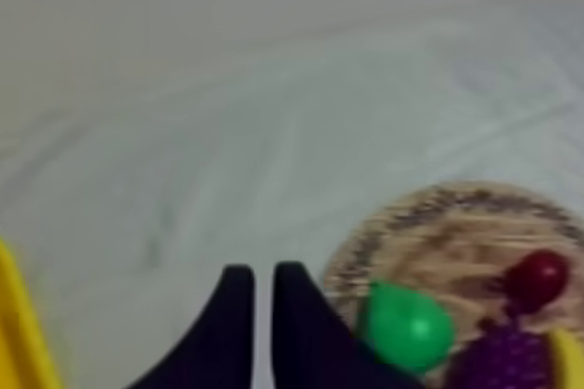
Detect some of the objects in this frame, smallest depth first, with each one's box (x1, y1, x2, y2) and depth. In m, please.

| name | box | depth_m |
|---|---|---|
| green toy fruit | [359, 281, 455, 375] | 0.444 |
| red toy fruit | [503, 249, 570, 314] | 0.481 |

